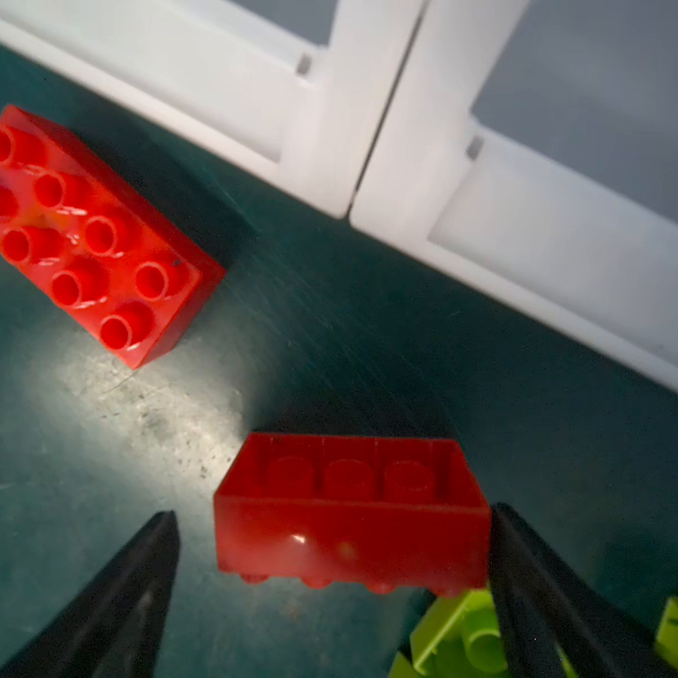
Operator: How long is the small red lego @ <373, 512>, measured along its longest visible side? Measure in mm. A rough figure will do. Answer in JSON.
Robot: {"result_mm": 61}
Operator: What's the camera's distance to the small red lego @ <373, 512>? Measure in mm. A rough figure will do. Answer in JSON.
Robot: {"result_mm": 83}
